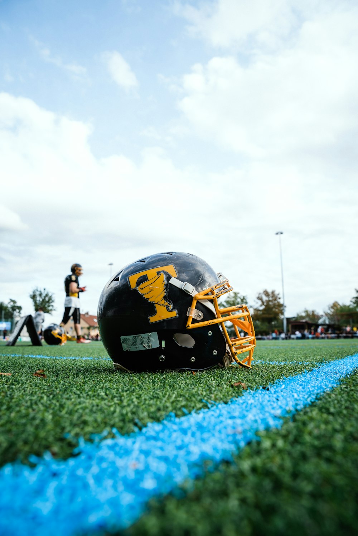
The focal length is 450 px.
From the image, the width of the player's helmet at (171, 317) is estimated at 22.7 centimetres.
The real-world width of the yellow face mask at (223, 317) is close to 16.8 centimetres.
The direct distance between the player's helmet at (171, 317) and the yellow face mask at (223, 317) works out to 11.4 centimetres.
